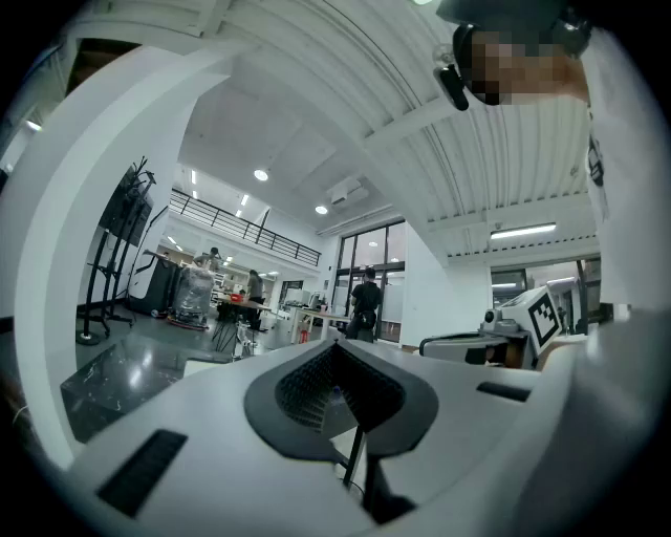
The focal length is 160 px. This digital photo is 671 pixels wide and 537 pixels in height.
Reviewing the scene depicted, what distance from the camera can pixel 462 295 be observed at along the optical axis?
132.67 inches

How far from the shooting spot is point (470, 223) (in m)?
2.087

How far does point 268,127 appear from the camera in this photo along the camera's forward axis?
3.840 metres

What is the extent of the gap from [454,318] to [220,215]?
27.706ft

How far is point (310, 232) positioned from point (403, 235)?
4720mm

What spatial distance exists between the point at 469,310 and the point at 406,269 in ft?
7.143

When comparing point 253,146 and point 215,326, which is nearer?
point 215,326

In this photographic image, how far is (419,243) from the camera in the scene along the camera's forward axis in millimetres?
4643

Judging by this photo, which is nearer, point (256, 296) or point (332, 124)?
point (332, 124)

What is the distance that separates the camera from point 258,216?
24.944 ft

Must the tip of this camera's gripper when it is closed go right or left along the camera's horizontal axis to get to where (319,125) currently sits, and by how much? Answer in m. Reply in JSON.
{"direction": "left", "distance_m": 0.160}

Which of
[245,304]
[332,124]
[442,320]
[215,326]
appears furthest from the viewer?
[442,320]

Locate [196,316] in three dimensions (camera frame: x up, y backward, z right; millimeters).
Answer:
(-917, -2165, -2438)

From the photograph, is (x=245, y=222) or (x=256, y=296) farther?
(x=245, y=222)

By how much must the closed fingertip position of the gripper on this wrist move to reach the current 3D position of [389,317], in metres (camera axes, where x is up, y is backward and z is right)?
(-1.740, -4.902, 1.796)

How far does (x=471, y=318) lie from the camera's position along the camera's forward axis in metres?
3.050

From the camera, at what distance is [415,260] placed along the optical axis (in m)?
4.602

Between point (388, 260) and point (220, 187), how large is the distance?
318.81 inches

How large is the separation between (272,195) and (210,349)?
6.536 m

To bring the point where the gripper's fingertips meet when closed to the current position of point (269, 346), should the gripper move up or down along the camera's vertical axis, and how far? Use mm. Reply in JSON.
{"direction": "down", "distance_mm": 1418}

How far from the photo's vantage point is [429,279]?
162.80 inches

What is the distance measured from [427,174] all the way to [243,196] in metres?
7.784

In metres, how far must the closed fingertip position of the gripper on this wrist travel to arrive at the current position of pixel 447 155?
2.172

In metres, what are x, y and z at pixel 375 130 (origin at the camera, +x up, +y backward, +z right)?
(1.387, -1.325, 0.415)

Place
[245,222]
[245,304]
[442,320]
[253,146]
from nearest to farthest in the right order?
[245,304] < [442,320] < [253,146] < [245,222]

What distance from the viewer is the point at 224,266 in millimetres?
5990

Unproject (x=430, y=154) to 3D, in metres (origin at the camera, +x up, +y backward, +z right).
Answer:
(1.248, -1.428, 1.077)
